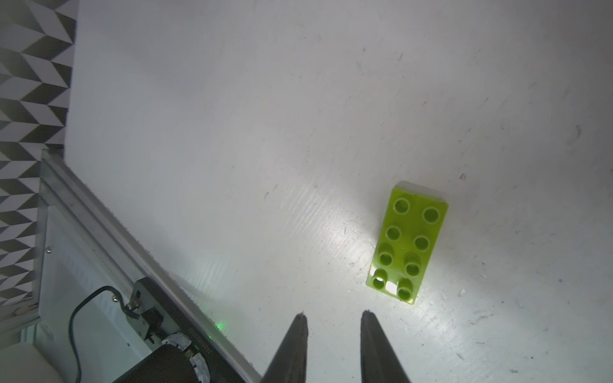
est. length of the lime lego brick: 6.6 cm
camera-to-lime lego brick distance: 12.7 cm
